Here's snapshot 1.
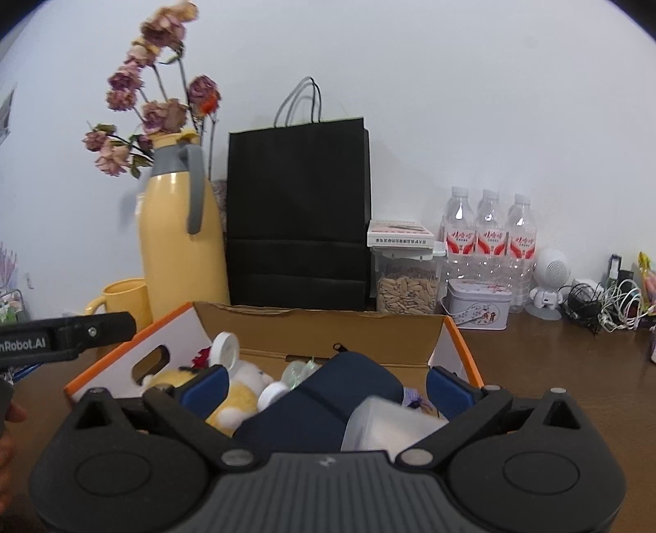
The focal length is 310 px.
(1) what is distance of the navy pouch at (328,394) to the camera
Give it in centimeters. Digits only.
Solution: 21.2
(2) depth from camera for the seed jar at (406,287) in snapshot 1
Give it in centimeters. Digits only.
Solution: 46.0
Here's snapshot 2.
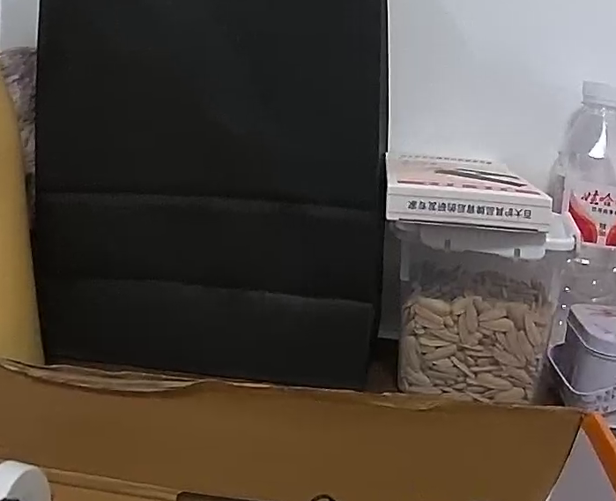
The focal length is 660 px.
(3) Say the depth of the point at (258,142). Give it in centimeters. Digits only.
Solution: 42.1
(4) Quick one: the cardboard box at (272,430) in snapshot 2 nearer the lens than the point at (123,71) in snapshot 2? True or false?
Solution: true
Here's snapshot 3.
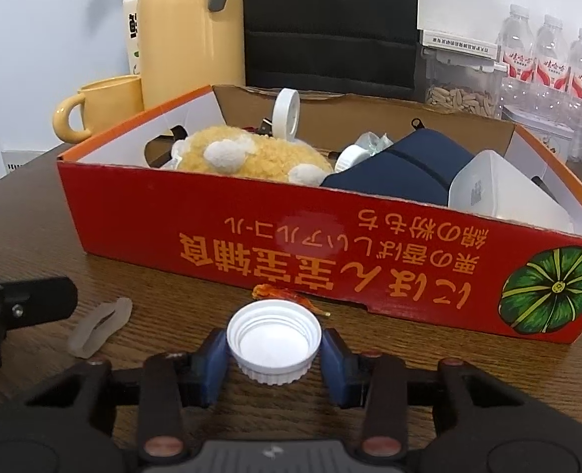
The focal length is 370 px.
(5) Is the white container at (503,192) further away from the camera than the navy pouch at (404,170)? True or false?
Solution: false
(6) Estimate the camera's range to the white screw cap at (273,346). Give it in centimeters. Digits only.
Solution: 13.2
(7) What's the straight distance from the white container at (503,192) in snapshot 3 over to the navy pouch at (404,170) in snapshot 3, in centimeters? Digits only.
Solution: 6.3
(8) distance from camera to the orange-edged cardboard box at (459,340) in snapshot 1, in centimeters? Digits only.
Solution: 26.4
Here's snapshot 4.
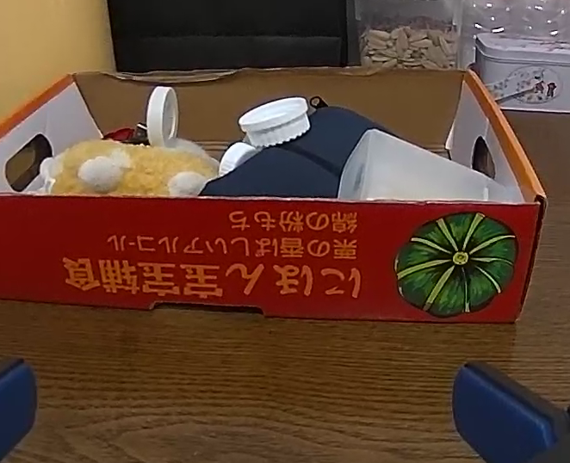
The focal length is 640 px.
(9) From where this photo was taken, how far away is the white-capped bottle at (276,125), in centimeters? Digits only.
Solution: 35.6
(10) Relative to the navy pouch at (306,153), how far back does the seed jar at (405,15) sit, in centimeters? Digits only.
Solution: 22.9
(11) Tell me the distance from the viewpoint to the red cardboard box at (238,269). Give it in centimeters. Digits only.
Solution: 30.8
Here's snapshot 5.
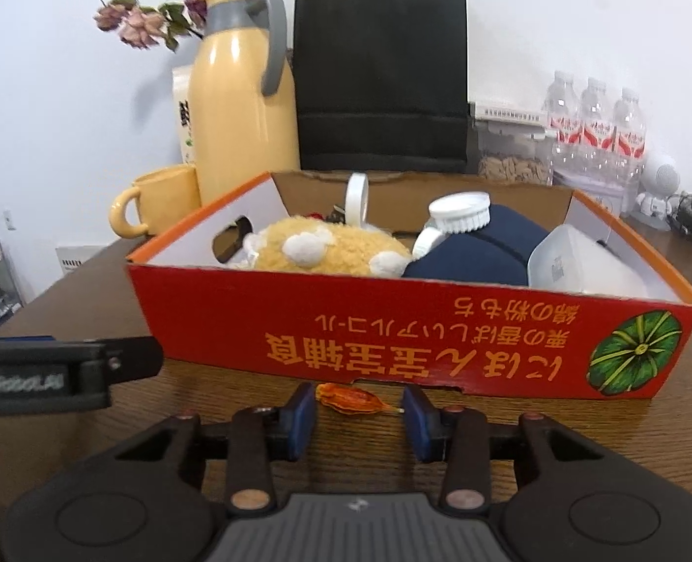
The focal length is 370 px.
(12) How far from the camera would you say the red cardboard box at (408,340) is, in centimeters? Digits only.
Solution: 16.6
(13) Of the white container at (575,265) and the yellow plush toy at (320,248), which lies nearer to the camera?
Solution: white container
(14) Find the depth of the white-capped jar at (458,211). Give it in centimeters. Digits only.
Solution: 21.4
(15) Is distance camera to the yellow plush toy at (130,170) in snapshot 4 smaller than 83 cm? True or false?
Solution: true
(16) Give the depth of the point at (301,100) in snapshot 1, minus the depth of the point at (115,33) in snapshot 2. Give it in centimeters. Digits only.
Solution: 8.8
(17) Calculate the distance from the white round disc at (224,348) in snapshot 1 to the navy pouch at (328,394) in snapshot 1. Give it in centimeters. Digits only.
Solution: 9.1
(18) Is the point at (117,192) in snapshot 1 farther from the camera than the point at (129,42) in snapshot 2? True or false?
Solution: true
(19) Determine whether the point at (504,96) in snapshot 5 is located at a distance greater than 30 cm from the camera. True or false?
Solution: true
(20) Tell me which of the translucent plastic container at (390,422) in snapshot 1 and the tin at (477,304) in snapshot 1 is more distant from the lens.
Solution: tin
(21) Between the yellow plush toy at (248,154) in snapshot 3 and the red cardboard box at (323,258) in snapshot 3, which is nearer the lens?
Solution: red cardboard box
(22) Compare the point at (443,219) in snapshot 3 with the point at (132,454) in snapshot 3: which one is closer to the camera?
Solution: point at (132,454) in snapshot 3
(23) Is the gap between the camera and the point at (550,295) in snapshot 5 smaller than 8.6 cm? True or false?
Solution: false
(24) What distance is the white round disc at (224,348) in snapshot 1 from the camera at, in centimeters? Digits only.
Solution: 23.4
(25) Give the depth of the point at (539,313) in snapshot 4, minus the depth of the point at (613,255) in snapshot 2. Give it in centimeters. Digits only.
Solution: -13.3
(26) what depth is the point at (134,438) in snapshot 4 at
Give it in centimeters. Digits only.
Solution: 25.4
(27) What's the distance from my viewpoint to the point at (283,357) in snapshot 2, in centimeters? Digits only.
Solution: 43.9
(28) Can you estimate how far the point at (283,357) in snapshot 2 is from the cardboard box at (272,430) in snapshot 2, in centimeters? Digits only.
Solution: 15.6
